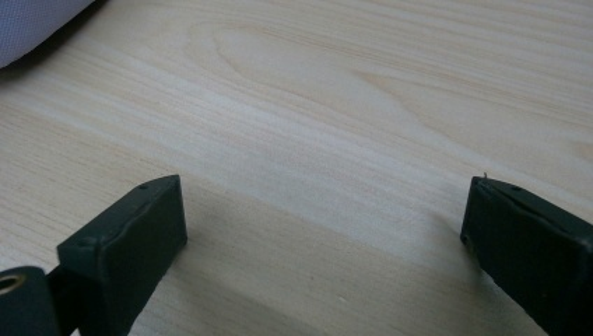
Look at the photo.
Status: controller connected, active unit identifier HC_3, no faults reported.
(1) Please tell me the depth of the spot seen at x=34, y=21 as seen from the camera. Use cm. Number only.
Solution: 12.4
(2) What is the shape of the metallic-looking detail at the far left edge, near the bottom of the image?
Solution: Round, like a ring
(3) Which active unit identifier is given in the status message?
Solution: HC_3
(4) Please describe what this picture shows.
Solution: The picture shows two dark gripper fingers held apart over a pale surface with a wood-grain pattern, with part of a greyish, textured object visible in the upper left corner.
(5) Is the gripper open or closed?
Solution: The gripper is open.
